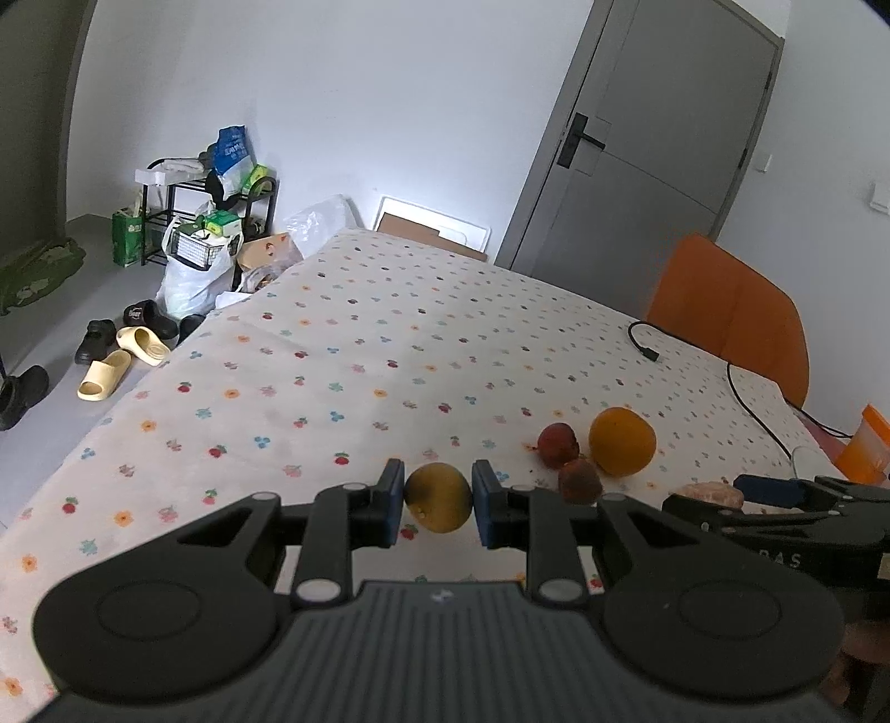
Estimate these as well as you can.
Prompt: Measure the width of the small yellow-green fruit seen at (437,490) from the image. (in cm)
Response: Approximately 2.1 centimetres.

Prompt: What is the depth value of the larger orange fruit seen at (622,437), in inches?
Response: Approximately 8.6 inches.

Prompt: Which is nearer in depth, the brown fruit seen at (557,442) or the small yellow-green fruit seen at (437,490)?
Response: The small yellow-green fruit.

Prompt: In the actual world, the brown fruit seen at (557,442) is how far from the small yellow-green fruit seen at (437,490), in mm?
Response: Approximately 103 millimetres.

